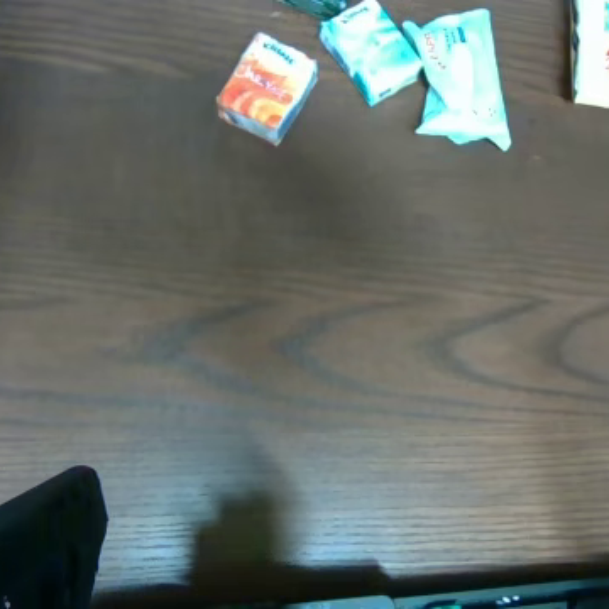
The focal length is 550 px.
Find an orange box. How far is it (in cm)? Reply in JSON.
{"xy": [276, 75], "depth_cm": 42.1}
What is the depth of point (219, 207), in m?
0.419
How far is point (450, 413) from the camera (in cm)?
41.9
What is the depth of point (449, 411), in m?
0.419
